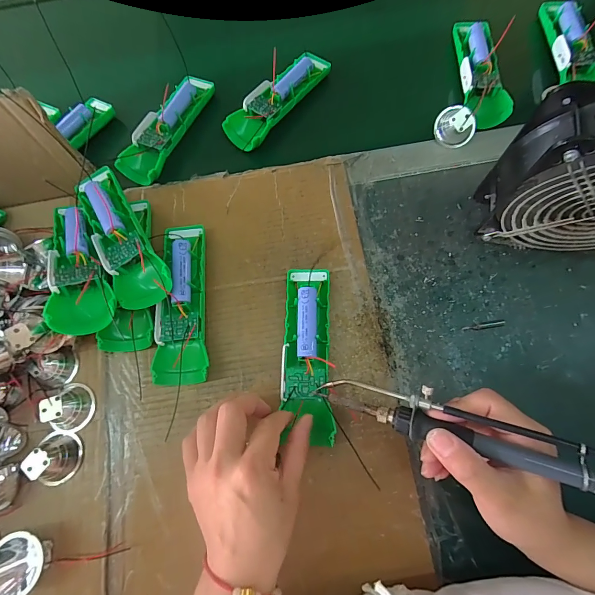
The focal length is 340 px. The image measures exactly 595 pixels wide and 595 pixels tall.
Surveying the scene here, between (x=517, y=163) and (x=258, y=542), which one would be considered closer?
(x=258, y=542)

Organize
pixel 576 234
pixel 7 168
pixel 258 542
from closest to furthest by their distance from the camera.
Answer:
pixel 258 542, pixel 576 234, pixel 7 168

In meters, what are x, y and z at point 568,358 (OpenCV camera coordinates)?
(0.252, 0.056, 0.314)

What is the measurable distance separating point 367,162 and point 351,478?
0.322m

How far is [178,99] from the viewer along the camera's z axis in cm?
39.0

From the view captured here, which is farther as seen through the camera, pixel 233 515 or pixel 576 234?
pixel 576 234

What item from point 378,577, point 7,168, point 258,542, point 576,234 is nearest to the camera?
point 258,542

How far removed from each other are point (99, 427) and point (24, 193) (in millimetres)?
260

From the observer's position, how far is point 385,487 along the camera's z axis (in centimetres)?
29.5

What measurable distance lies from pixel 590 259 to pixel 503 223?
0.105m

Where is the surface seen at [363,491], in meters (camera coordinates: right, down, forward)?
(0.057, 0.168, 0.296)

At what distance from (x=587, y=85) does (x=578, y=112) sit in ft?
0.058

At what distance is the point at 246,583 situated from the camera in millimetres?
212

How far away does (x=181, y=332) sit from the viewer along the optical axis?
31.8cm

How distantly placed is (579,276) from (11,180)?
0.575 metres

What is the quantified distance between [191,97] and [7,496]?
43.3 centimetres

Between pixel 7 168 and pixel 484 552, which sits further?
pixel 7 168

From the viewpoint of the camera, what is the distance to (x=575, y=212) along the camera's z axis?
0.896 feet

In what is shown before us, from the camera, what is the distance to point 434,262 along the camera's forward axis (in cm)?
35.1

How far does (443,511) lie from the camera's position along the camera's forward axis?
0.290 metres

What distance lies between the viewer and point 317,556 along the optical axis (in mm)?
280

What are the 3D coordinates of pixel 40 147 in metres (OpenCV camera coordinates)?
(-0.241, -0.141, 0.319)

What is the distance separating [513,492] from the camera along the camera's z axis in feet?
0.683
